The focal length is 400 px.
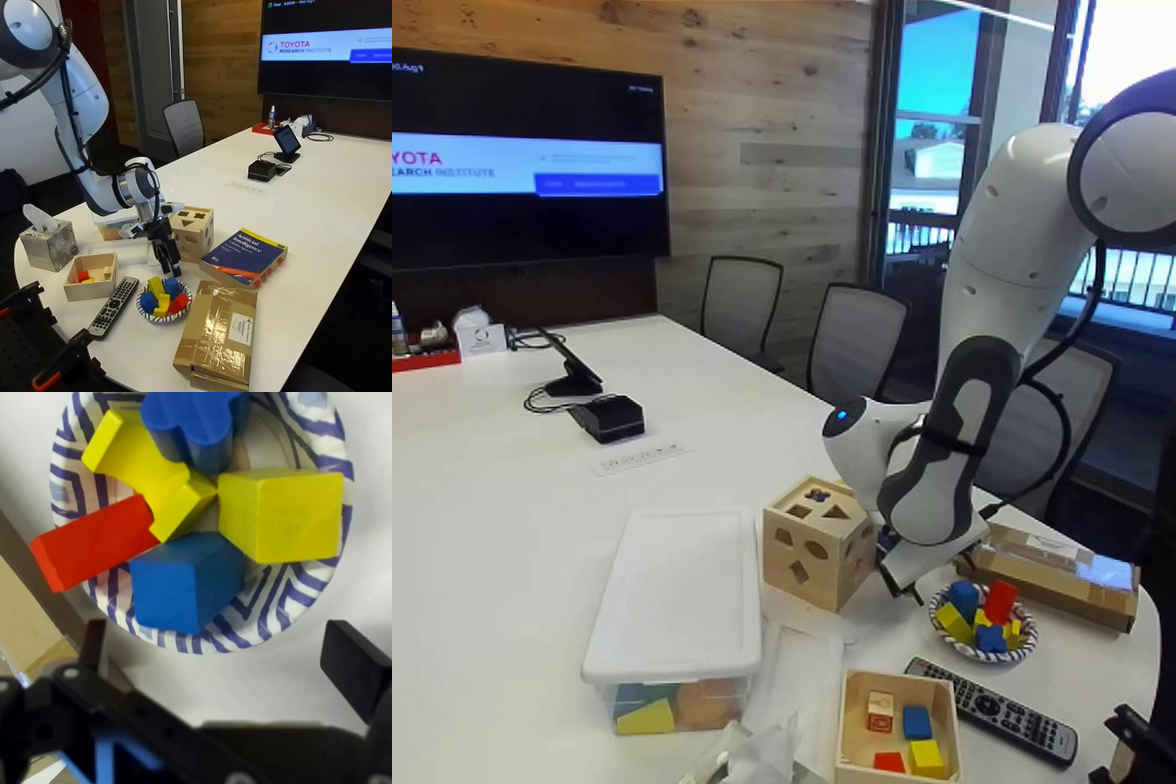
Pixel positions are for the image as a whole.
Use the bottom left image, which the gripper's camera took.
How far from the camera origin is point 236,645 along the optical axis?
0.189 metres

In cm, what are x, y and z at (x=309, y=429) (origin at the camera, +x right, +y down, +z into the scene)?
(4.0, -5.7, 15.0)

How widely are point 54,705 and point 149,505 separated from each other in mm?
121

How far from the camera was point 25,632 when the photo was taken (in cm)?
21.7

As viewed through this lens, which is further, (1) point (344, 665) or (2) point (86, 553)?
(2) point (86, 553)

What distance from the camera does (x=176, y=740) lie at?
3.25 inches

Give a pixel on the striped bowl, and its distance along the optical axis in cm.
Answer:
[255, 625], 18.2 cm

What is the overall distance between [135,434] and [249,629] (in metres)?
0.103

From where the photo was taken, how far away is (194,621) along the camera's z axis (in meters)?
0.157

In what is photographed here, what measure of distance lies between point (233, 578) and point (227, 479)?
45mm

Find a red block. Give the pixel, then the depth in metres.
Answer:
(96,542), 0.184 metres

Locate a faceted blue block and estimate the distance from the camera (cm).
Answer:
(186, 579), 15.2 cm

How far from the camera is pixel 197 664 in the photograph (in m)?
0.250

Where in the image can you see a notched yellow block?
[140,454]

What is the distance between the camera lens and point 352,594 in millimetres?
201

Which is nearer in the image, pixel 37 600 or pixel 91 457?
pixel 91 457

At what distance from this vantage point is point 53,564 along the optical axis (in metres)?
0.178

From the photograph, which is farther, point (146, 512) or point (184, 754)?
point (146, 512)

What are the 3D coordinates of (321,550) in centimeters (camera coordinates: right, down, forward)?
(4.2, -1.3, 14.4)

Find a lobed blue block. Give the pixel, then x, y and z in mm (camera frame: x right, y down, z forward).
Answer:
(193, 419), at (-1, -62, 148)

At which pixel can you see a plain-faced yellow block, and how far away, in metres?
(293, 516), 0.138 metres

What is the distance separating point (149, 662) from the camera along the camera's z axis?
0.265 metres

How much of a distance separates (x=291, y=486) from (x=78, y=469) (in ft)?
0.390
